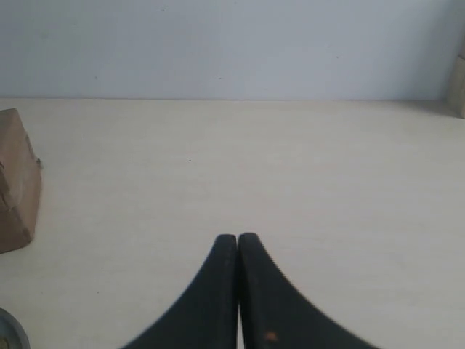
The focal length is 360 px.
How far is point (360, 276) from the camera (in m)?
0.333
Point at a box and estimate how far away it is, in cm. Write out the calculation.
Pixel: (19, 167)
Endpoints: (20, 120), (20, 247)
Size in the image = 247 - 120 = 127 px
Physical size ≈ 15.2 cm
Distance from the camera = focal length * physical size / size in the image = 360 * 15.2 / 127 = 43.1 cm
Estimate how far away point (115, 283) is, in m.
0.339
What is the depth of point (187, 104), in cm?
68.3
